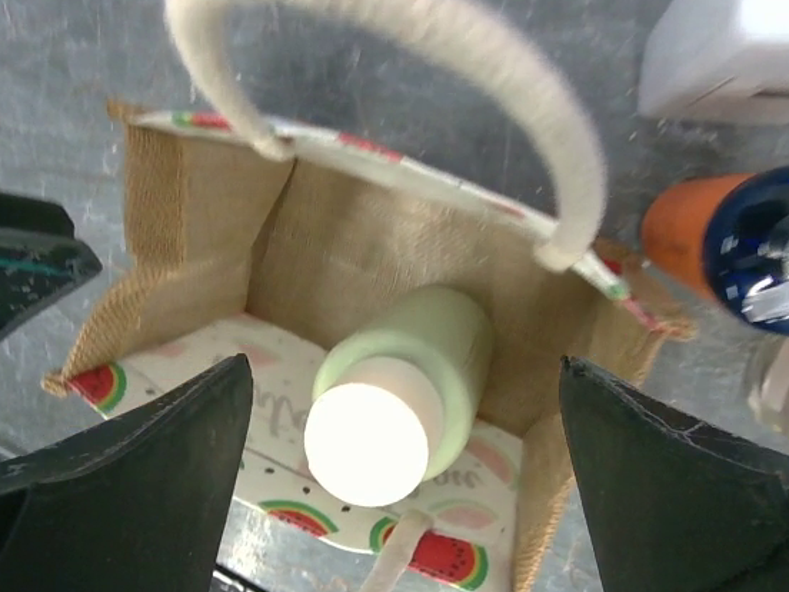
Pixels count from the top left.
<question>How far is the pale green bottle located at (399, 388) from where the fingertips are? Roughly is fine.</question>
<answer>5 centimeters.</answer>
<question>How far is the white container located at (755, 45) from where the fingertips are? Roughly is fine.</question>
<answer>13 centimeters.</answer>
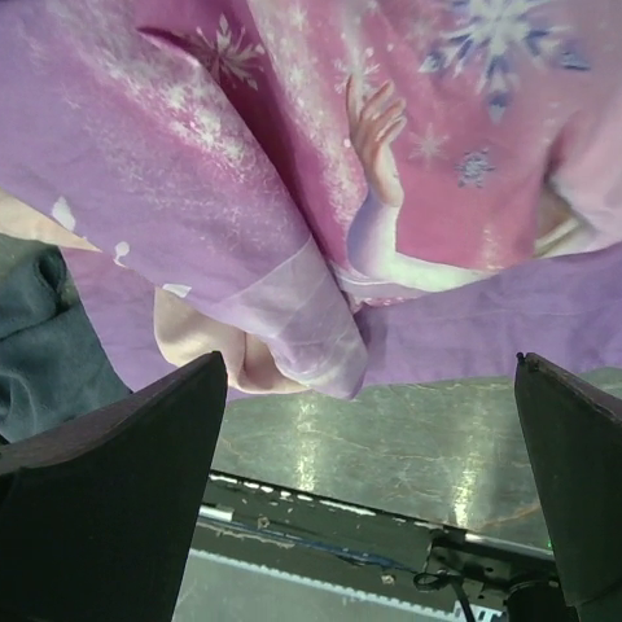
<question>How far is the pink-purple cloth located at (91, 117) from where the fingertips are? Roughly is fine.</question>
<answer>17 centimeters.</answer>
